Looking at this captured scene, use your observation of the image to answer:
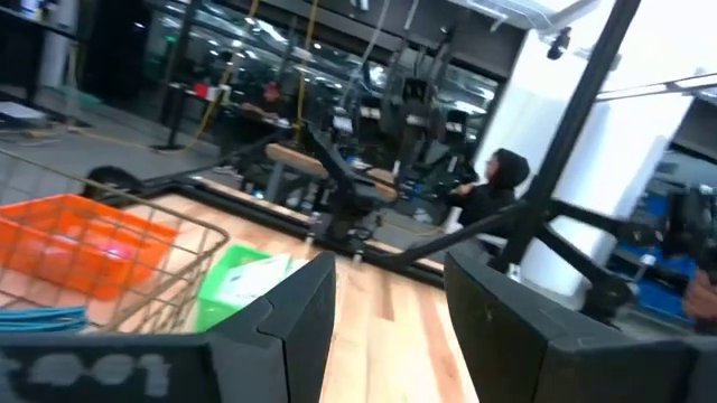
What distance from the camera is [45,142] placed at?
3.062 meters

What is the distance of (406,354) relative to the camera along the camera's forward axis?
492mm

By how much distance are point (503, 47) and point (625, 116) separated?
136.9cm

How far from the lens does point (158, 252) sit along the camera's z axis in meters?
0.446

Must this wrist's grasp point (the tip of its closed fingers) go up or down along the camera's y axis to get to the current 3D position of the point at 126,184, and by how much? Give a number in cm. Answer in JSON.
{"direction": "up", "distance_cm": 5.7}

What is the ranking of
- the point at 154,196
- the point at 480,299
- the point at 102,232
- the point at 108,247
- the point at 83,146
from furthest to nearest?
the point at 83,146
the point at 154,196
the point at 102,232
the point at 108,247
the point at 480,299

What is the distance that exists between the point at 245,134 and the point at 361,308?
12.489 ft

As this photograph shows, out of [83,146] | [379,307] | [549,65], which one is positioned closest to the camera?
[379,307]

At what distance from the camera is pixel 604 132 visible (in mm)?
3626

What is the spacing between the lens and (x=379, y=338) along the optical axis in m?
0.505

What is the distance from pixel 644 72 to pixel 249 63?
13.201ft

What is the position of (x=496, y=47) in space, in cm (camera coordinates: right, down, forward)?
(141.4, -164.4, 375.8)

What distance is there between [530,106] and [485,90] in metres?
0.485

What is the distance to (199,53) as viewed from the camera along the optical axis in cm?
407.1

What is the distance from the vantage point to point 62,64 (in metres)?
3.907

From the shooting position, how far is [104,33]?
412.2cm

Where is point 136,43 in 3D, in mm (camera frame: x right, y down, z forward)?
(-2583, -1864, 4124)

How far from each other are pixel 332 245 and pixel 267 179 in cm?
208.7

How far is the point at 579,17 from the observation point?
343.4 centimetres

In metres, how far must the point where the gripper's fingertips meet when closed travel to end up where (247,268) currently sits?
0.391

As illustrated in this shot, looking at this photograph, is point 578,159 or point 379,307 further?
point 578,159

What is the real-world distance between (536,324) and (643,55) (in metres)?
4.541

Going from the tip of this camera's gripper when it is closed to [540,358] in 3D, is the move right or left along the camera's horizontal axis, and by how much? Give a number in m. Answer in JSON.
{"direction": "right", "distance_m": 0.019}

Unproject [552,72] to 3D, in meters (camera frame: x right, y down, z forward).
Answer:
(1.912, -1.328, 3.592)

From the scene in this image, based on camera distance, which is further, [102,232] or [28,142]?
[28,142]

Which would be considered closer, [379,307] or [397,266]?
[379,307]

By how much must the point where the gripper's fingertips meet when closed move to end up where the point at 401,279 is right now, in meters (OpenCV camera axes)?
(0.075, 0.137, 0.656)
